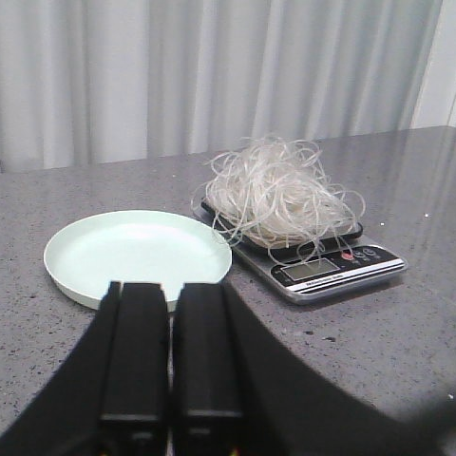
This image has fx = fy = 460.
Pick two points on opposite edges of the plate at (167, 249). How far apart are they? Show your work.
True size ≈ 18.1 cm
Opposite edges: (44, 256), (230, 263)
Size in pixels = √((230 - 44)² + (263 - 256)²) = 186 px
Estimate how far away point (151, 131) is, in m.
0.823
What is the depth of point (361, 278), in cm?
43.6
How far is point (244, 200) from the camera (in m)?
0.468
